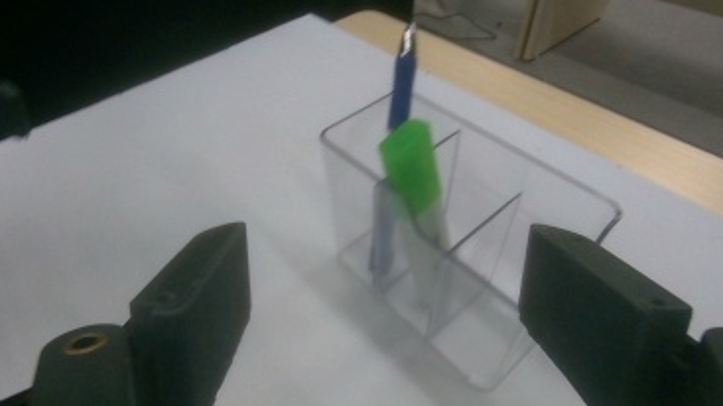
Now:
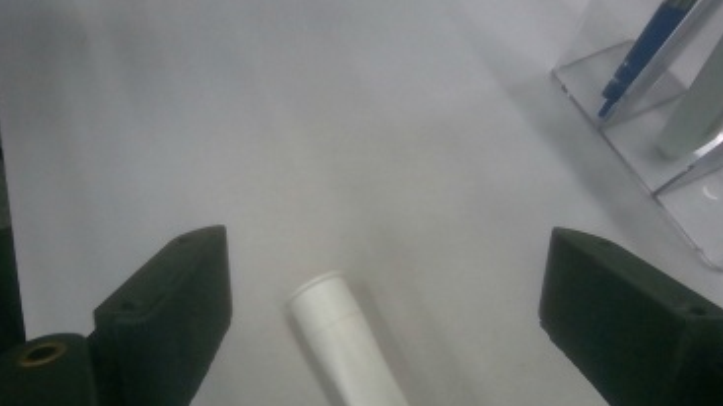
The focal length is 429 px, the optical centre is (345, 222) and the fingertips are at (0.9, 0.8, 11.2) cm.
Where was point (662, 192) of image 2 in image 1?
[430, 335]
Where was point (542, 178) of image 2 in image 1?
[341, 347]
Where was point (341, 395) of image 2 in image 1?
out of view
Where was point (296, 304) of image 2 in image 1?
out of view
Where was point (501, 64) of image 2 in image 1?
[296, 256]
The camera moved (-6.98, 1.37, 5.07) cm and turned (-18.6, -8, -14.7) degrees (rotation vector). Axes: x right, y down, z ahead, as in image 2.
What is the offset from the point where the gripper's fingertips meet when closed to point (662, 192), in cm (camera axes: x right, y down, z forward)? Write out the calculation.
In image 1: (430, 335)
Lens distortion: small
Without the rotation = (430, 335) rotated by (18.6, 8, 14.7) degrees = (476, 221)
Parallax in x = 476 − 662 = -186 px
Pixels from centre = 476 − 345 = 131 px
Depth = (focal length × move right − pixels from centre × move ahead) / parallax = (429 × (-6.98) − 131 × 5.07) / (-186) = (-2994.42 − 664.17) / (-186) = -3658.59 / (-186) = 19.7 cm
Right of the camera ≈ 14.8 cm
Down from the camera ≈ -1.4 cm
Offset = (right, down, depth) − fingertips = (14.8, -1.4, 19.7) − (0.9, 0.8, 11.2) = (13.9, -2.2, 8.5) cm
Between the fingers? no
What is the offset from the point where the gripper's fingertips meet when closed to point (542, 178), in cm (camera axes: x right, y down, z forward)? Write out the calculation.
In image 1: (341, 347)
Lens distortion: small
Without the rotation = (341, 347) rotated by (18.6, 8, 14.7) degrees = (387, 209)
Parallax in x = 387 − 542 = -155 px
Pixels from centre = 387 − 345 = 42 px
Depth = (focal length × move right − pixels from centre × move ahead) / parallax = (429 × (-6.98) − 42 × 5.07) / (-155) = (-2994.42 − 212.94) / (-155) = -3207.36 / (-155) = 20.7 cm
Right of the camera = (x − centre x) × depth / focal length = (542 − 345) × 20.7 / 429 = 9.5 cm
Down from the camera = (y − centre y) × depth / focal length = (178 − 222) × 20.7 / 429 = -2.1 cm
Offset = (right, down, depth) − fingertips = (9.5, -2.1, 20.7) − (0.9, 0.8, 11.2) = (8.6, -2.9, 9.5) cm
Between the fingers? no
